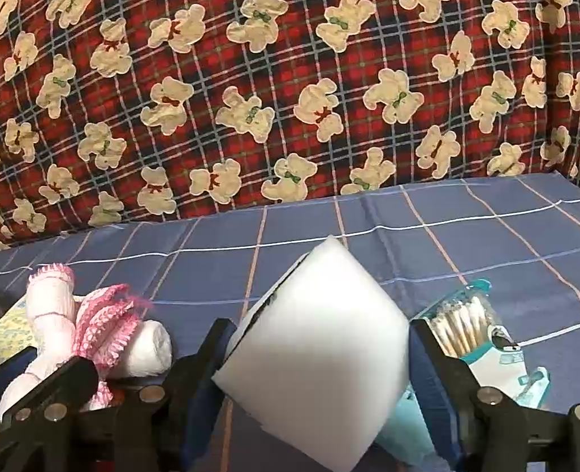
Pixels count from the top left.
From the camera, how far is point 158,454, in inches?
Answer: 2.3 in
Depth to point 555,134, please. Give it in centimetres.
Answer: 38.7 cm
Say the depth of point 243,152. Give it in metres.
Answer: 0.433 m
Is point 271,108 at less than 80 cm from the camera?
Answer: yes
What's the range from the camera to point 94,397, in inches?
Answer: 4.8 in
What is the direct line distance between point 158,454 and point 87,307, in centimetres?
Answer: 11.6 cm
